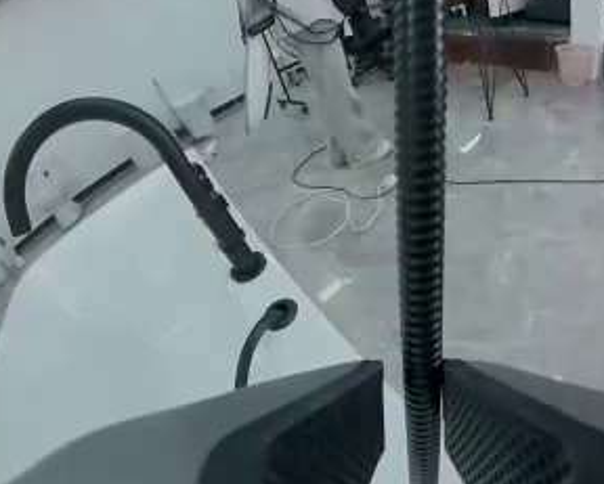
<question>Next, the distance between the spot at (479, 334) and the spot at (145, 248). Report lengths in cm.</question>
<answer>~107.5 centimeters</answer>
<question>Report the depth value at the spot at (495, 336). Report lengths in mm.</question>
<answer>It's 750 millimeters away.</answer>
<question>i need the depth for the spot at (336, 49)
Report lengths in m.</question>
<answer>About 1.301 meters.</answer>
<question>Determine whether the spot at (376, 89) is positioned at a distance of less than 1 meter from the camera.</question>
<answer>nope</answer>
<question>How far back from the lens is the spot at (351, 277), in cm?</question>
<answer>116.2 centimeters.</answer>
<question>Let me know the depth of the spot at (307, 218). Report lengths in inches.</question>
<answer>Roughly 60.9 inches from the viewpoint.</answer>
